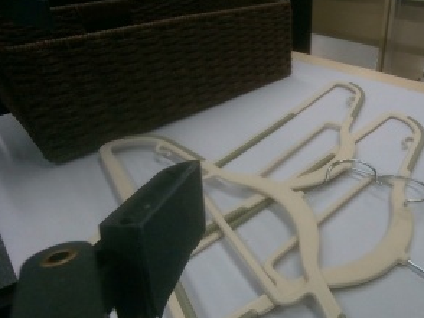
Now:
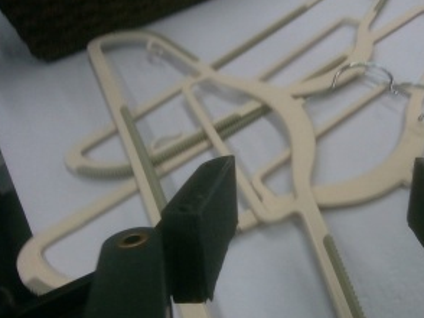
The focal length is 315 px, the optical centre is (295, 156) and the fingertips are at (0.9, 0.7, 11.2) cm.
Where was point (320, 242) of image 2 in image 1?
out of view
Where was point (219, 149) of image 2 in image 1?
[231, 238]
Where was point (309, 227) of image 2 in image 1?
[323, 307]
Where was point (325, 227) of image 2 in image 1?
[337, 306]
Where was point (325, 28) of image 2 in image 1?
[312, 131]
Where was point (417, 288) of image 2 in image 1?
out of view
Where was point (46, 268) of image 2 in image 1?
out of view
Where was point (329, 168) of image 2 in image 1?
[333, 251]
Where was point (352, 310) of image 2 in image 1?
out of view
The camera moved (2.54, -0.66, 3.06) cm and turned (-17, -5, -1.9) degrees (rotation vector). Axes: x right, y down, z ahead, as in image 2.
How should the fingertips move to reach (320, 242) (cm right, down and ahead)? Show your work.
Same point in image 1: out of view, so can't triangulate
Depth ≈ 18.2 cm
Right of the camera = (x - centre x) × depth / focal length = (320 - 295) × 18.2 / 315 = 1.4 cm
Down from the camera = (y - centre y) × depth / focal length = (242 - 156) × 18.2 / 315 = 5.0 cm
Offset = (right, down, depth) - fingertips = (1.4, 5.0, 18.2) - (0.9, 0.7, 11.2) = (0.5, 4.3, 7.0) cm
If I closed now, would that point be between the fingertips? no
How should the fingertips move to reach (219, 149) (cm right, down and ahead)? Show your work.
Same point in image 1: (231, 238)
Lens distortion: small
With the camera's turn undone = (231, 238) rotated by (17, 5, 1.9) degrees = (260, 141)
Shift in x = 260 - 219 = 41 px
Pixels from centre = 260 - 295 = -35 px
Depth = (focal length × move right - pixels from centre × move ahead) / shift = (315 × 2.54 - (-35) × 3.06) / 41 = (800.1 - (-107.1)) / 41 = 907.2 / 41 = 22.1 cm
Right of the camera = (x - centre x) × depth / focal length = (219 - 295) × 22.1 / 315 = -5.3 cm
Down from the camera = (y - centre y) × depth / focal length = (149 - 156) × 22.1 / 315 = -0.5 cm
Offset = (right, down, depth) - fingertips = (-5.3, -0.5, 22.1) - (0.9, 0.7, 11.2) = (-6.2, -1.2, 10.9) cm
If I closed now, would that point be between the fingertips? no
